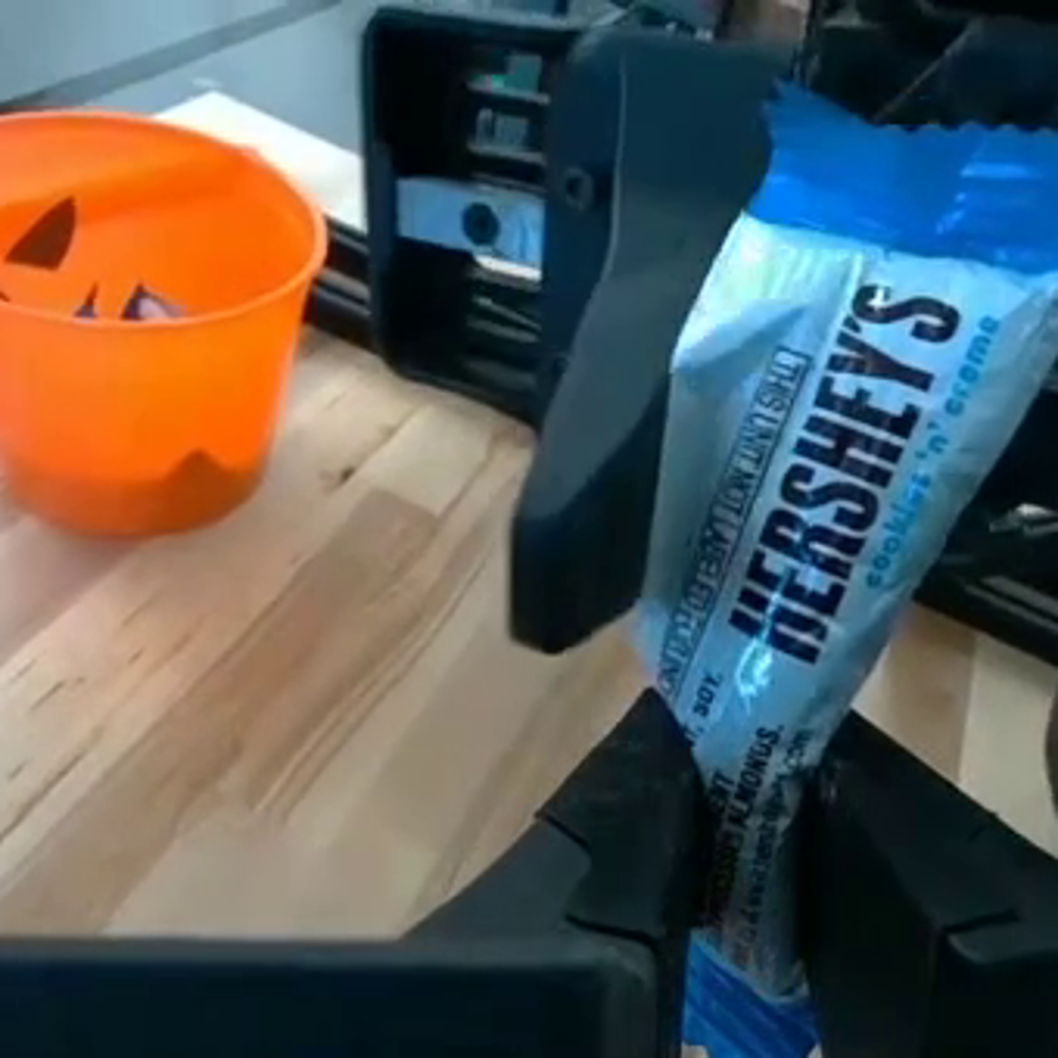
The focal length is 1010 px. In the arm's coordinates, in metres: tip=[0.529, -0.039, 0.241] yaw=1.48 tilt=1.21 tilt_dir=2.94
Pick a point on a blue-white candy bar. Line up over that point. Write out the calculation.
Blue-white candy bar: at (844, 465)
Spot straight below the gripper: (740, 743)
Offset right in the picture ≈ -0.006 m, after correcting for the viewing angle (in raw pixels, the point is right of the landing spot)
Offset up in the picture ≈ -0.004 m
Picture right, in the arm's axes = (cos(yaw), sin(yaw)) = (cos(1.48), sin(1.48)) = (0.091, 0.996)
Picture up, in the arm's axes = (-sin(yaw), cos(yaw)) = (-0.996, 0.091)
Move = offset right * picture right + offset up * picture up = -0.006 * (0.091, 0.996) + (-0.004) * (-0.996, 0.091) = (0.003, -0.006) m
New position = tip + move = (0.529, -0.039) + (0.003, -0.006) = (0.532, -0.045) m
Distance to move = sqrt(0.003^2 + (-0.006)^2) = 0.007 m
Lined up before the move (within 0.02 m)? 0.007 < 0.02, so yes
